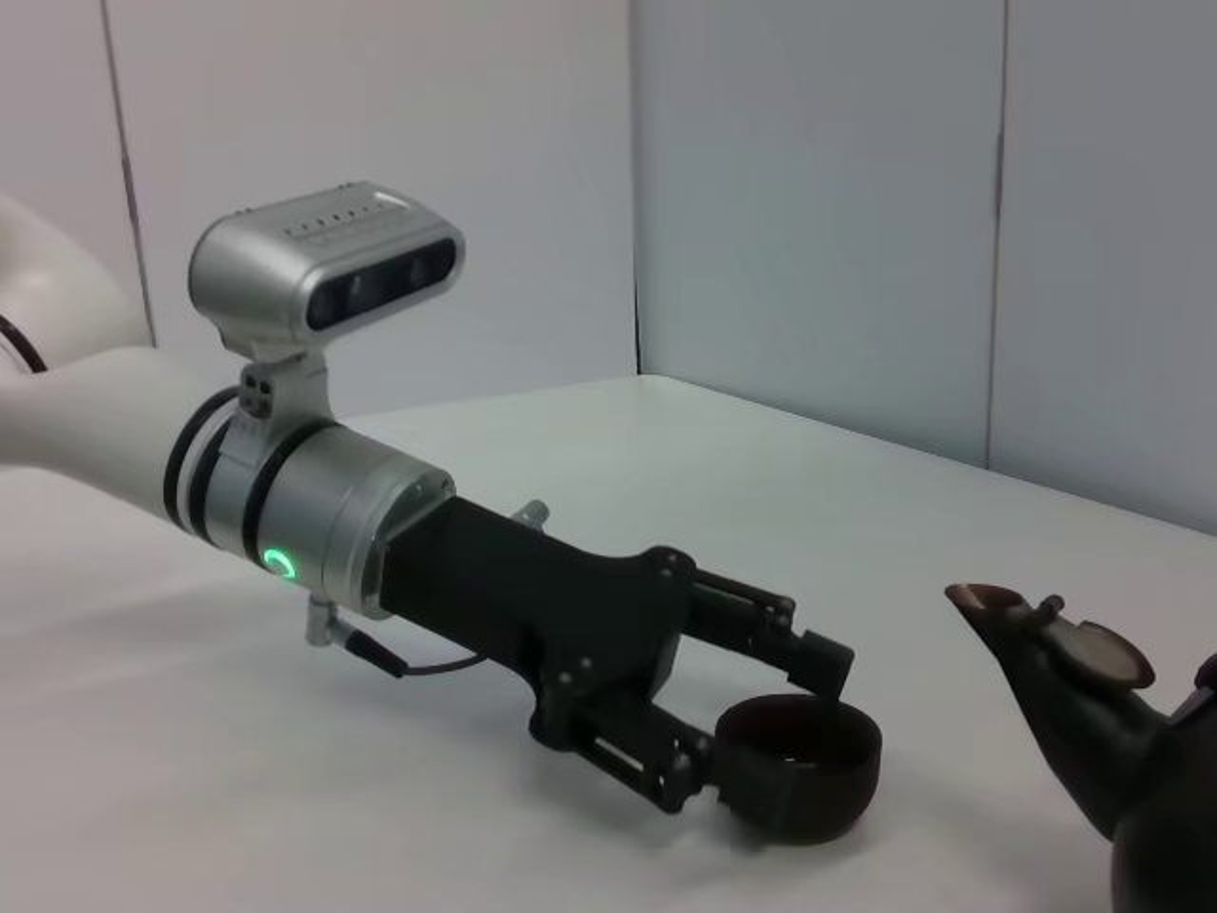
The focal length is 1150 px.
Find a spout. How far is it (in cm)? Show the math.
Location: (1071, 674)
Opposite edges: (1024, 716), (1134, 649)
Size in pixels = √((1134 − 1024)² + (716 − 649)²) = 129 px
Physical size ≈ 3.2 cm
Distance from the camera = focal length × physical size / size in pixels = 1150 × 3.2 / 129 = 28.5 cm
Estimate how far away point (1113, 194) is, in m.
0.61
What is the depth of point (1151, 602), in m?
0.52
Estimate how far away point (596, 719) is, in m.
0.34
